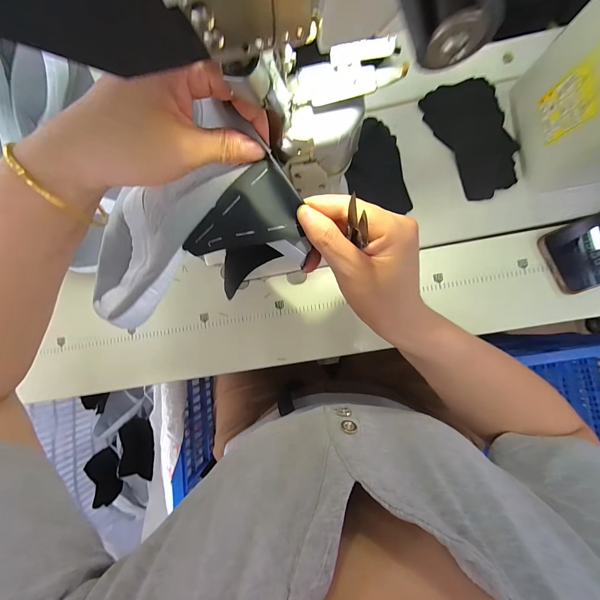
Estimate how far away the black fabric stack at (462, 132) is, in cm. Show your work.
Opposite edges: (448, 85), (506, 189)
Physical span ≈ 14.1 cm
Apparent span = √((506 − 448)² + (189 − 85)²) = 119 px
Focal length ≈ 290 px
Distance = focal length × physical span / apparent span = 290 × 14.1 / 119 = 34.4 cm
